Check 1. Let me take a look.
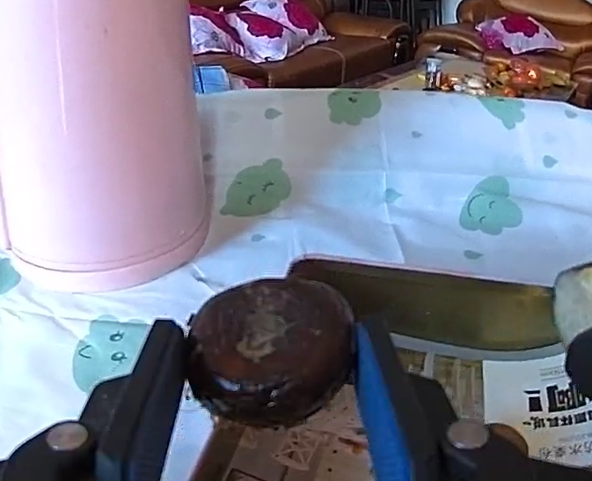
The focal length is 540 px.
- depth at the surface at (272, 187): 39.7 centimetres
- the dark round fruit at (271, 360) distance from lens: 10.8 centimetres
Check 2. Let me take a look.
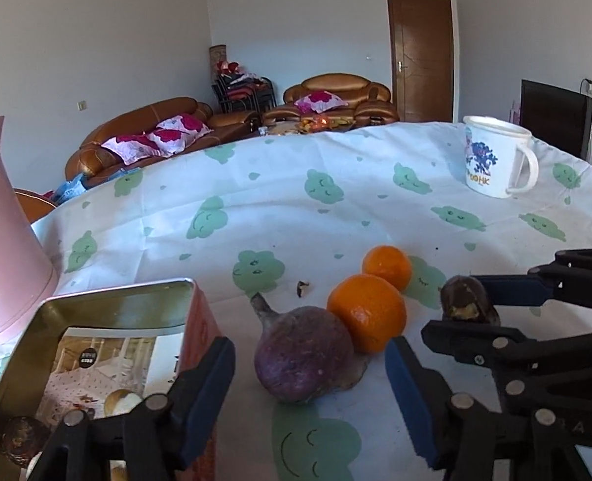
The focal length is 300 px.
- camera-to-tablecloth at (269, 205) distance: 34.1 centimetres
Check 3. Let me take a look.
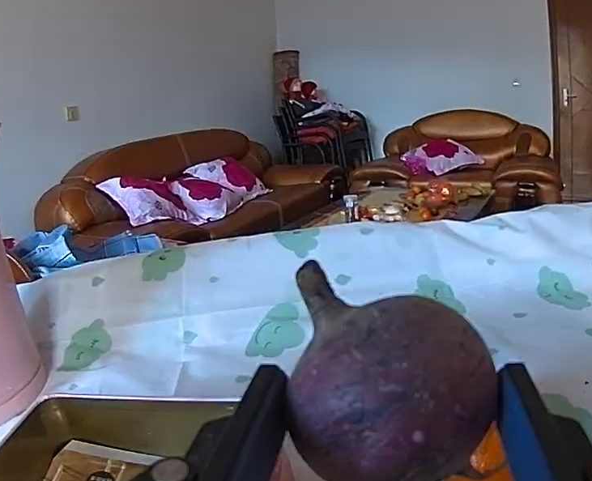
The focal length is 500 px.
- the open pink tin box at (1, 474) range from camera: 20.4 centimetres
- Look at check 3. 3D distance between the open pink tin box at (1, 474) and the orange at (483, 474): 23.9 centimetres
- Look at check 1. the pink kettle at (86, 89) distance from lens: 25.0 centimetres
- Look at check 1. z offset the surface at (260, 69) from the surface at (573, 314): 219.8 centimetres
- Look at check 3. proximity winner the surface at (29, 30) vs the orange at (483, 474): the orange at (483, 474)
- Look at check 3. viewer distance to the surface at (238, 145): 368.7 centimetres
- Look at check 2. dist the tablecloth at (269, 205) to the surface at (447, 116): 430.4 centimetres
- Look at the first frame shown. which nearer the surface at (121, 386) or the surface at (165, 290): the surface at (121, 386)
